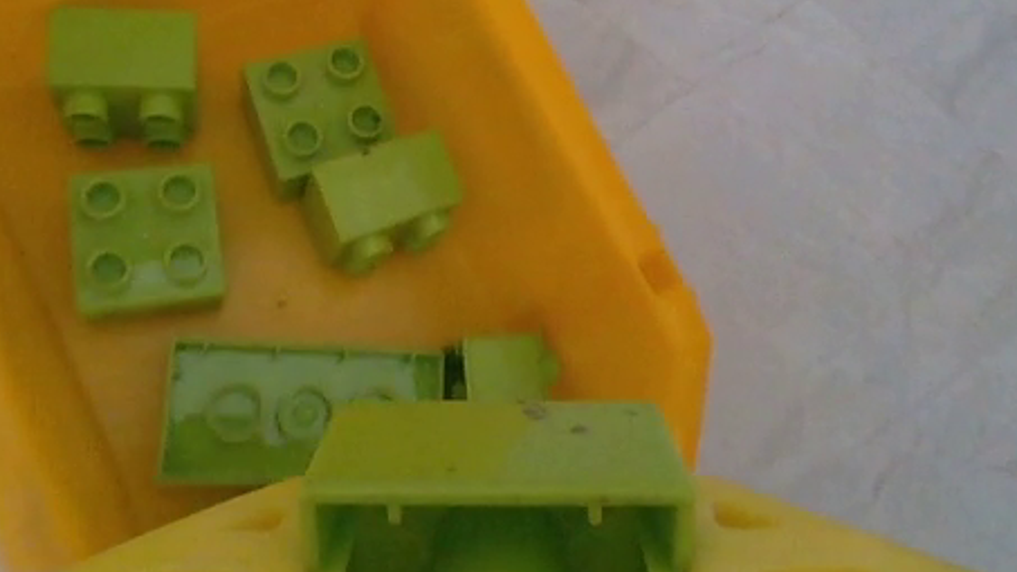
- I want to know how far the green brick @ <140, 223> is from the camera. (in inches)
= 7.8
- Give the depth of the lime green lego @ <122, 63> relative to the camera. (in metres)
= 0.195
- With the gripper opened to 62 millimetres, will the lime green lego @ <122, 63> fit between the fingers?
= Yes
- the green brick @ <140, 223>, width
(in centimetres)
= 3.1
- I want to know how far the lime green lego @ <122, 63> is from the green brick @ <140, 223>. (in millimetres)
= 36
